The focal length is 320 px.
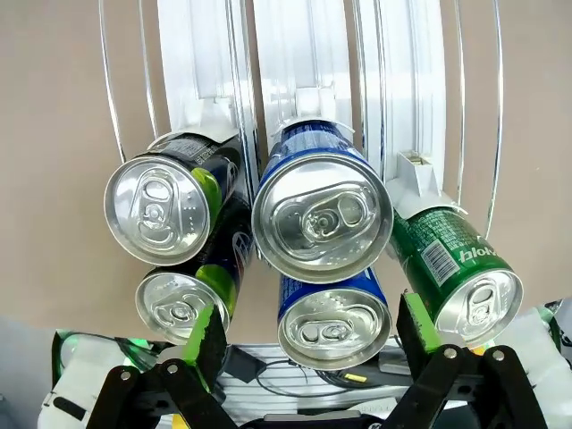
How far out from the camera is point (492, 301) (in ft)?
0.425

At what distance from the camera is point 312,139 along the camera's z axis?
0.134 meters

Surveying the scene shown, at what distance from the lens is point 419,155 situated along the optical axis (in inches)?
9.19

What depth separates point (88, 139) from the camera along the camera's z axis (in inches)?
9.61

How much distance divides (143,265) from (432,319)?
263 millimetres

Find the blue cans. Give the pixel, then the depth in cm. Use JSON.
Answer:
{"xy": [322, 215], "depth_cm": 11.4}

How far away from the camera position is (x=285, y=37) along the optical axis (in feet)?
0.673

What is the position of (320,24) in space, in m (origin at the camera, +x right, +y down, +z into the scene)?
(0.025, -0.138, 0.200)

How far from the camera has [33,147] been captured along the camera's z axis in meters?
0.247

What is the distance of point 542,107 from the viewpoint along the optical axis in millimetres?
216

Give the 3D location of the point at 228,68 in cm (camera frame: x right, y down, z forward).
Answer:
(-4.1, -10.9, 21.5)

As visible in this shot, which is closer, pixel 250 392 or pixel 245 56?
pixel 245 56

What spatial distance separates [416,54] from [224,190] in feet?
0.567

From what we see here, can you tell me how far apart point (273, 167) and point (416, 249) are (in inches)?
3.88

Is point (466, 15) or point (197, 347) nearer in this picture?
point (197, 347)

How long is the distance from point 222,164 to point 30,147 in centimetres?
23.9

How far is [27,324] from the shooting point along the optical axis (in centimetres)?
35.4

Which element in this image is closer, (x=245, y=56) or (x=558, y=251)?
(x=245, y=56)
